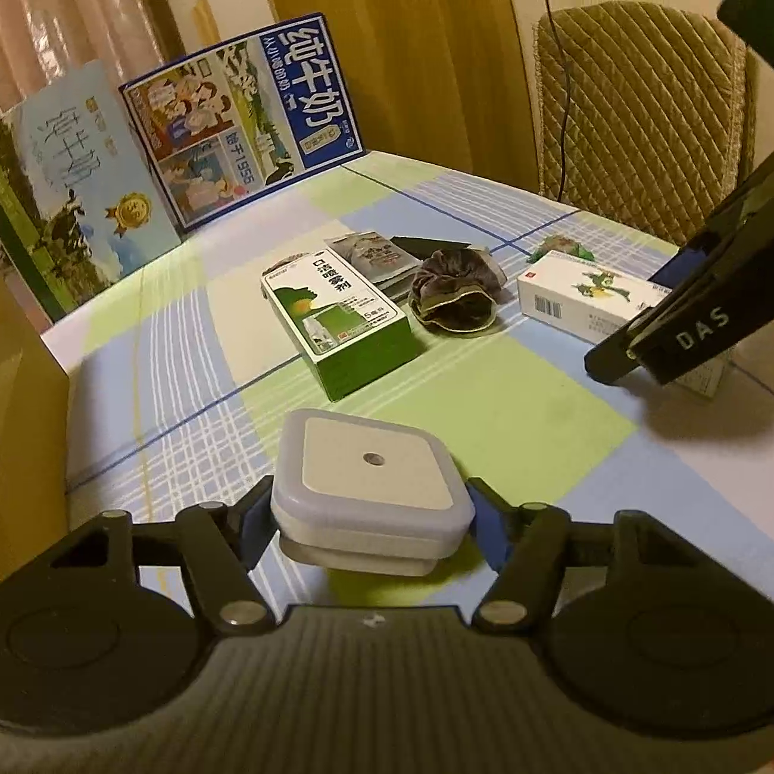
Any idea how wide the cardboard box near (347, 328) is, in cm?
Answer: 5.7 cm
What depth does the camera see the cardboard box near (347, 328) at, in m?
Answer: 0.237 m
